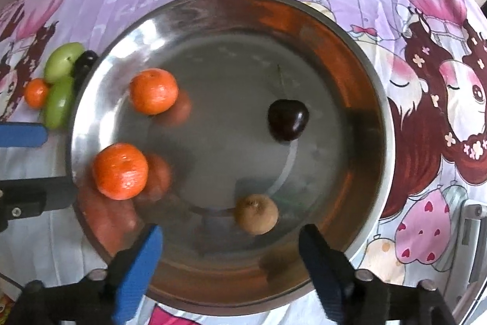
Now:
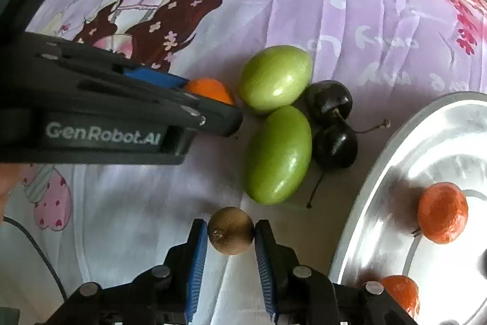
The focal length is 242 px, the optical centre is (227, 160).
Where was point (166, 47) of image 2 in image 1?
[30, 70]
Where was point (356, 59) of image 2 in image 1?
[112, 30]
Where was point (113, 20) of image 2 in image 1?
[8, 63]
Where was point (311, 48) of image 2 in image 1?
[89, 37]
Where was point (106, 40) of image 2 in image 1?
[6, 77]
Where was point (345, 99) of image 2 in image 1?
[90, 58]
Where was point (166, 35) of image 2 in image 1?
[30, 62]
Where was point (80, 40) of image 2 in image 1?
out of view
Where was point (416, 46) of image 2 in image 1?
out of view
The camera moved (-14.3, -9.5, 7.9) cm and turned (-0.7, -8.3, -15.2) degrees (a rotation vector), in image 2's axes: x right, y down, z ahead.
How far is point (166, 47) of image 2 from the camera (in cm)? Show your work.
In image 1: (30, 70)
Lens distortion: too large to triangulate
Estimated depth ≈ 18.8 cm
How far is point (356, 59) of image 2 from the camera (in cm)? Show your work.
In image 1: (112, 30)
Lens distortion: too large to triangulate
Estimated depth ≈ 14.3 cm
